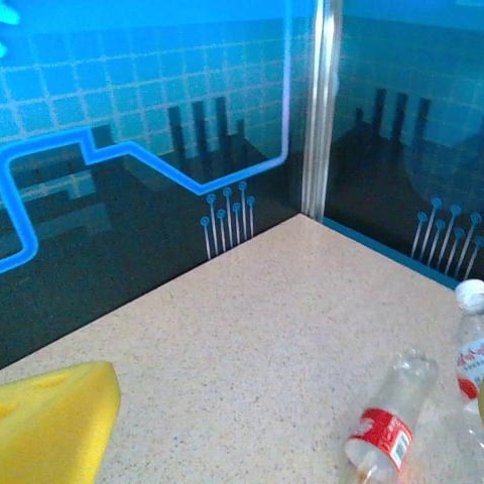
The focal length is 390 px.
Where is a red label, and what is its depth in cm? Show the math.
Location: (382, 429)
Opposite edges: (361, 419), (406, 449)
Size in the image = sqrt((406 - 361)^2 + (449 - 419)^2) = 54 px
Real size: about 5.5 cm
Distance = focal length * real size / size in the image = 390 * 5.5 / 54 = 39.7 cm
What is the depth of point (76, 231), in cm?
54.0
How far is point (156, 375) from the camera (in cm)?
53.9
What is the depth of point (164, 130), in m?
0.578
